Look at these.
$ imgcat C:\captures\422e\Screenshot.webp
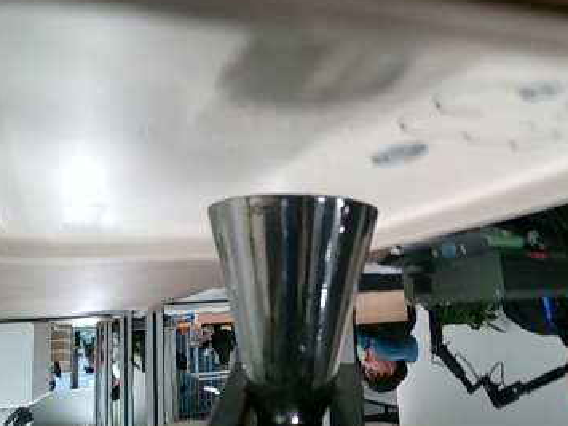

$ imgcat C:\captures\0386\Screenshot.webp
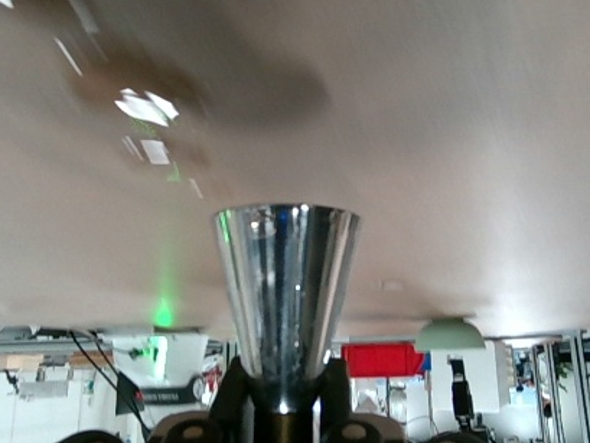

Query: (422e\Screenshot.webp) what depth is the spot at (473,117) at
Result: 17.4 cm, roughly.
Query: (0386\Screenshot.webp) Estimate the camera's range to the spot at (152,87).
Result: Somewhere near 13.7 cm.
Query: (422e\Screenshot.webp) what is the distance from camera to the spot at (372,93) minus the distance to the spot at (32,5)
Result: Something like 5.8 cm.
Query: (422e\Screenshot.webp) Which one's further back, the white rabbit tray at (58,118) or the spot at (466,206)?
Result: The spot at (466,206) is more distant.
